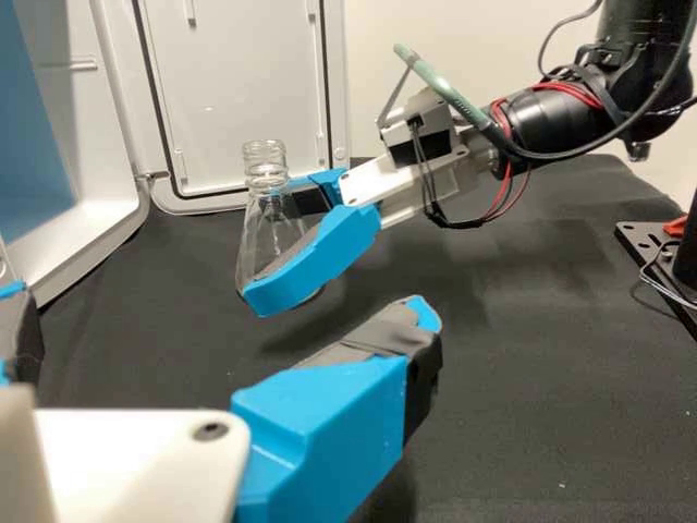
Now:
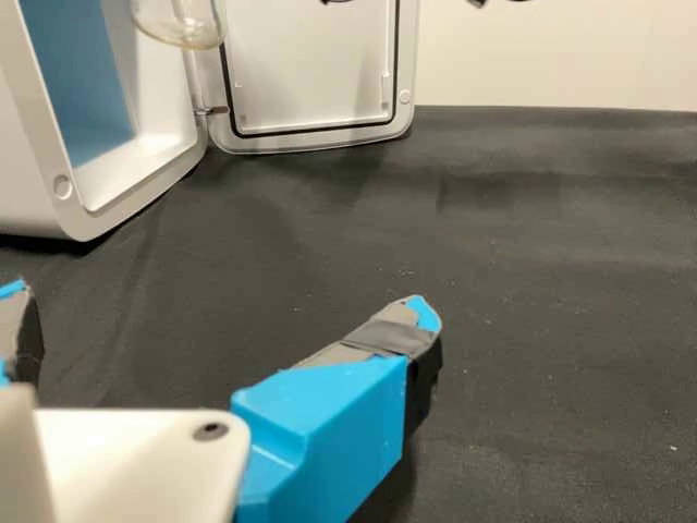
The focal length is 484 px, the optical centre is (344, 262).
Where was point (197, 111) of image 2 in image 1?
[138, 177]
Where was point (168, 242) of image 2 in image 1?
[106, 311]
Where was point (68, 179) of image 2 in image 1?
[1, 258]
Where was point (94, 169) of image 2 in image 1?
[33, 241]
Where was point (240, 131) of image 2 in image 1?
[181, 193]
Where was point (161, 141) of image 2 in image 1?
[103, 206]
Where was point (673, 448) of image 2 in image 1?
[566, 481]
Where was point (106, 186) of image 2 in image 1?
[44, 259]
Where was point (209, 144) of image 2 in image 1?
[151, 207]
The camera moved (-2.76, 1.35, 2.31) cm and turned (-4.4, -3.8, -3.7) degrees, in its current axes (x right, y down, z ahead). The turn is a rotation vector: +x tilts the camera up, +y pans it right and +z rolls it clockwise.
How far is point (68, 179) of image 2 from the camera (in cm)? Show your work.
In image 1: (1, 258)
Lens distortion: too large to triangulate
Depth ≈ 37.5 cm
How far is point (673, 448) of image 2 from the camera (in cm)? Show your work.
In image 1: (566, 481)
Lens distortion: small
Corrected for the turn = (566, 481) rotated by (4.4, 3.8, 3.7) degrees = (584, 458)
Disparity in x = 584 - 673 = -89 px
Pixels from centre = 584 - 344 = 240 px
Depth = (focal length × move right - pixels from centre × move ahead) / disparity = (484 × (-2.76) - 240 × 2.31) / (-89) = (-1335.84 - 554.4) / (-89) = -1890.24 / (-89) = 21.2 cm
